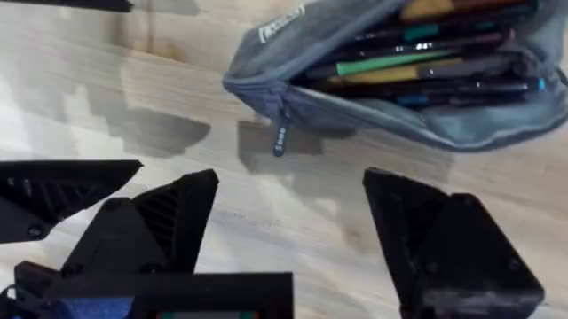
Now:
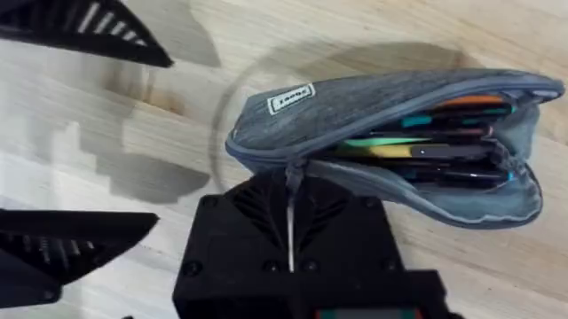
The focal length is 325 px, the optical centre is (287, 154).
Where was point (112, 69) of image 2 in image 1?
[113, 24]
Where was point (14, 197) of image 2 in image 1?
[49, 157]
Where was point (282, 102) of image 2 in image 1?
[273, 29]
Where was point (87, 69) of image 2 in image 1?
[91, 26]
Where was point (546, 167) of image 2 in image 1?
out of view
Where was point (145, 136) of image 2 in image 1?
[152, 88]
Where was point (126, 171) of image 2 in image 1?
[140, 124]
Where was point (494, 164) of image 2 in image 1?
[519, 74]
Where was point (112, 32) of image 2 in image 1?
out of view
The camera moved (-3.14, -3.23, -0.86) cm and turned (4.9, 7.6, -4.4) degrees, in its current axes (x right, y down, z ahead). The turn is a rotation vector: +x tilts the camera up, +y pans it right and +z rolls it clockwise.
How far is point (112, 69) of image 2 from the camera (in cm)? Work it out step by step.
In image 1: (113, 24)
Lens distortion: small
Without the rotation = (113, 24) rotated by (-4.9, -7.6, 4.4) degrees = (70, 31)
Parallax in x = 70 − 112 = -42 px
Pixels from centre = 70 − 287 = -217 px
Depth = (focal length × move right − pixels from centre × move ahead) / parallax = (325 × (-3.14) − (-217) × (-0.86)) / (-42) = (-1020.5 − 186.62) / (-42) = -1207.12 / (-42) = 28.7 cm
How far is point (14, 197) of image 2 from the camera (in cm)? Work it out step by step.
In image 1: (49, 157)
Lens distortion: small
Without the rotation = (49, 157) rotated by (-4.9, -7.6, 4.4) degrees = (-26, 165)
Parallax in x = -26 − 14 = -40 px
Pixels from centre = -26 − 287 = -313 px
Depth = (focal length × move right − pixels from centre × move ahead) / parallax = (325 × (-3.14) − (-313) × (-0.86)) / (-40) = (-1020.5 − 269.18) / (-40) = -1289.68 / (-40) = 32.2 cm
